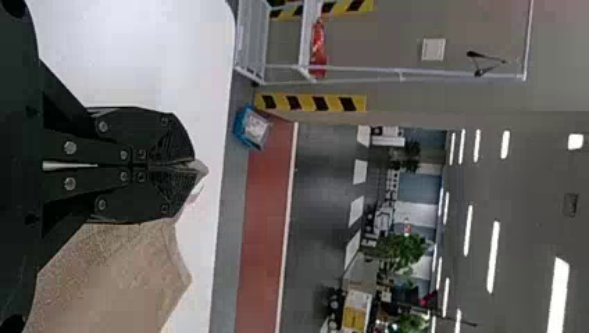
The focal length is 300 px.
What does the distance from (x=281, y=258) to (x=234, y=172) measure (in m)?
1.374

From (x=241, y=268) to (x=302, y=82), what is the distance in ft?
4.743

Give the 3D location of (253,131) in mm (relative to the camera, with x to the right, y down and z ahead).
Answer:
(-275, -228, 2015)

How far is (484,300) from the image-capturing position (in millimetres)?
5629

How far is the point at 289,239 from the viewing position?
10.600ft

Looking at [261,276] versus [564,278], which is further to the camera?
[564,278]

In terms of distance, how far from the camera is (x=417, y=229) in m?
13.655

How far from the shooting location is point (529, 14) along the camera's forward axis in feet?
4.570

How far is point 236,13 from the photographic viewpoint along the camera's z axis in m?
1.828

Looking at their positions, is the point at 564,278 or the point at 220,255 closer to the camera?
the point at 220,255

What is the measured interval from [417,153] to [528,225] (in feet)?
33.173

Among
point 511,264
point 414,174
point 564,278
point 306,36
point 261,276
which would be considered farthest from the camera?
point 414,174

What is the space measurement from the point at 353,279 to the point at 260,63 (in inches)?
244.23

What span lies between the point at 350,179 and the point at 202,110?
5.877 meters

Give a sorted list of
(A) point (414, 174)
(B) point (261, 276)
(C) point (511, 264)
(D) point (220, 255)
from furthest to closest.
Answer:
(A) point (414, 174)
(C) point (511, 264)
(B) point (261, 276)
(D) point (220, 255)

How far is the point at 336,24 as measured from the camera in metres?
1.962

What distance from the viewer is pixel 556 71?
5.016 ft

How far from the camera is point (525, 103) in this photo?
157.5cm

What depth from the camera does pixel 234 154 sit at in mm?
2010

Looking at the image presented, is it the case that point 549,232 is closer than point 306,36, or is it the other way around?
point 306,36

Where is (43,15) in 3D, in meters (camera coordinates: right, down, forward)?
(-0.206, -0.123, 0.244)

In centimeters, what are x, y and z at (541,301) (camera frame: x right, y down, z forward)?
(288.4, 160.2, 348.7)

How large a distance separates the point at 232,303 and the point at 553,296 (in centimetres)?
334.7
